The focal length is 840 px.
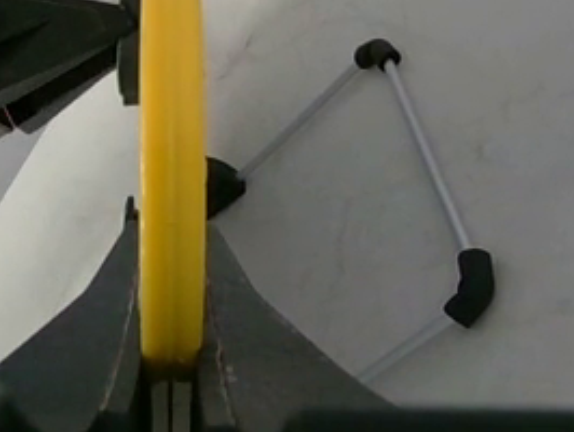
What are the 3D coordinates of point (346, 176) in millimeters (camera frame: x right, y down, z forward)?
(25, -18, 374)

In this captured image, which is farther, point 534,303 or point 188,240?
point 534,303

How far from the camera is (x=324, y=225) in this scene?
0.371 m

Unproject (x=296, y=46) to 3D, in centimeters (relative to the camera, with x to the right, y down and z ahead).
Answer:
(0.5, -9.2, 45.7)

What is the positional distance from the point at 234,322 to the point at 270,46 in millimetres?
396

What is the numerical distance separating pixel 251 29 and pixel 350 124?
0.485 ft

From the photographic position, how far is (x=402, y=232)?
0.333 metres

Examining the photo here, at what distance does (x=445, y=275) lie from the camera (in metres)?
0.308

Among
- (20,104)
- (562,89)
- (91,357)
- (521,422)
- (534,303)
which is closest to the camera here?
(521,422)

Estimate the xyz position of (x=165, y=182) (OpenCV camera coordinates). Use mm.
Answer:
(-14, -4, 93)

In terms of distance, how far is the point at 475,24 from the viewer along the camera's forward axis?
0.351 metres

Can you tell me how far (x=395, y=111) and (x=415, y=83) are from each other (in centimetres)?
1.4

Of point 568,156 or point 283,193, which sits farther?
point 283,193

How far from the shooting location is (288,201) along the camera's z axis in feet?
1.307

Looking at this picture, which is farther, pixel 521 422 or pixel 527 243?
pixel 527 243

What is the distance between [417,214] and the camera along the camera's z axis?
331mm

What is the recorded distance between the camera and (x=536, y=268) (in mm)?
280

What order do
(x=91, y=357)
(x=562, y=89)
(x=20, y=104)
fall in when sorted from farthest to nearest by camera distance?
1. (x=20, y=104)
2. (x=562, y=89)
3. (x=91, y=357)

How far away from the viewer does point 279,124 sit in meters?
0.433

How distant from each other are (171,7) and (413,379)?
225 mm

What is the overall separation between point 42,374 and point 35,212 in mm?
615

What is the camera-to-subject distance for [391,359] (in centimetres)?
30.8

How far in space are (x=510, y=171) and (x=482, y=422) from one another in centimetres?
28.1
